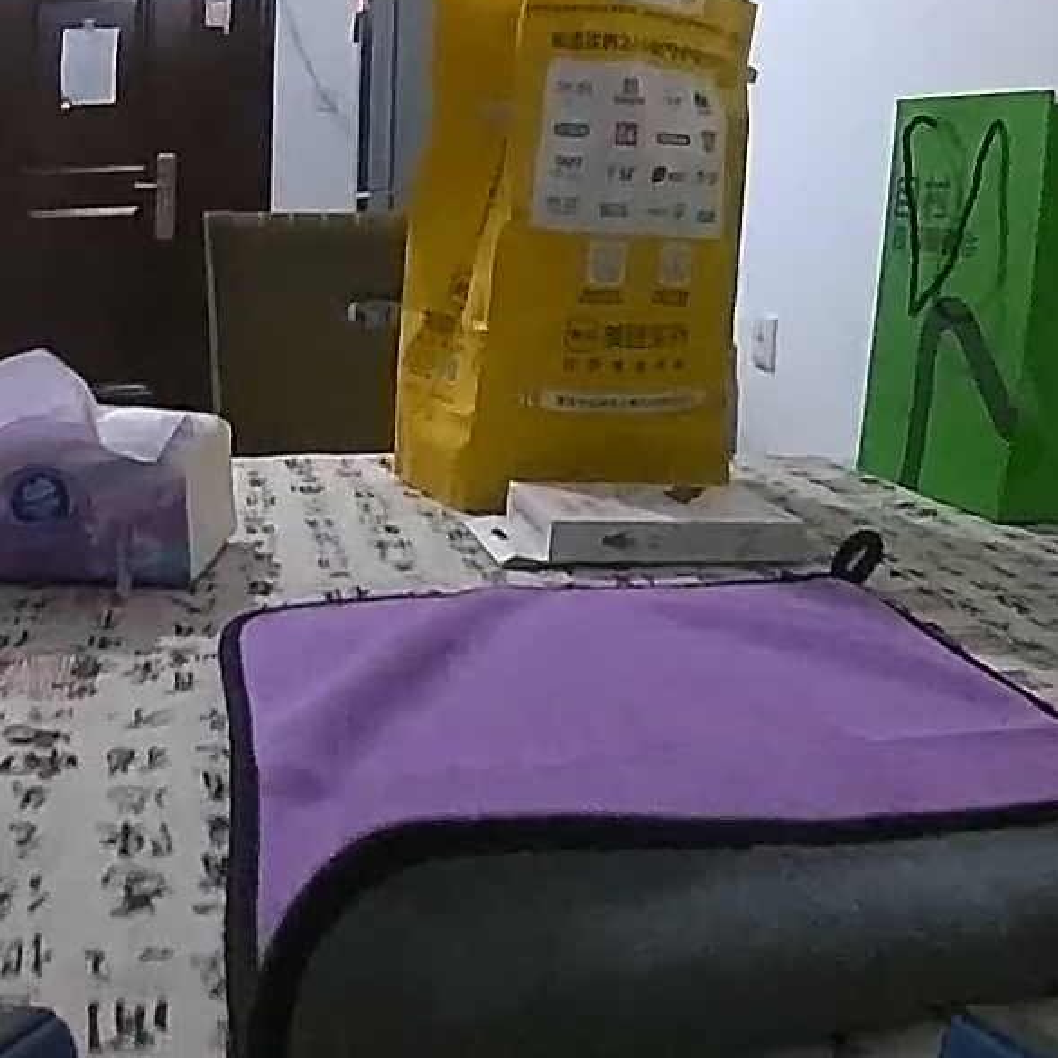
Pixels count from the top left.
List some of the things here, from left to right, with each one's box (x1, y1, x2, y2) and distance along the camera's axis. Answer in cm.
- brown chair: [206, 213, 406, 455]; 137.0 cm
- white flat box: [480, 482, 829, 569]; 62.8 cm

